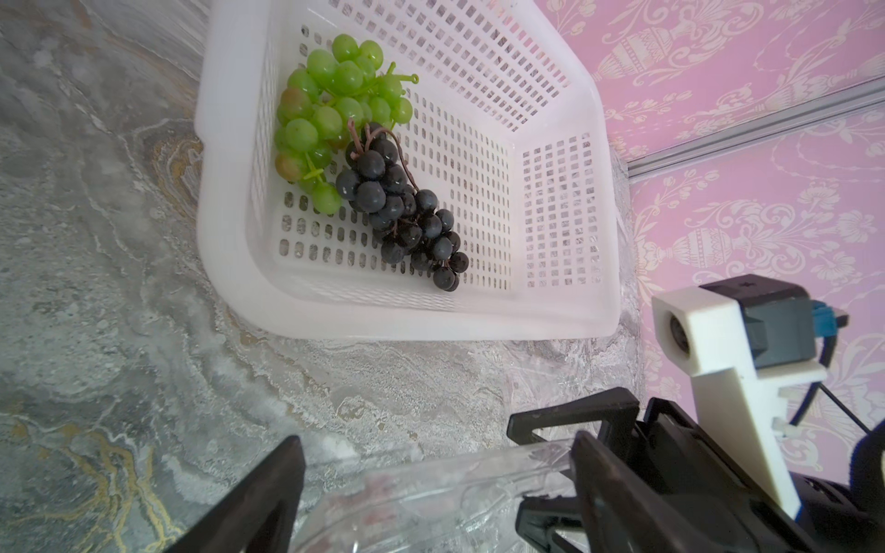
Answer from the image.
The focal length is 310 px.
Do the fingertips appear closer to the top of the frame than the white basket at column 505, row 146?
no

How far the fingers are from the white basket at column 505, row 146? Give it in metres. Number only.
0.369

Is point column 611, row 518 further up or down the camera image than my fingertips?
down

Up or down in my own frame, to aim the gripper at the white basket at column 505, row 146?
up

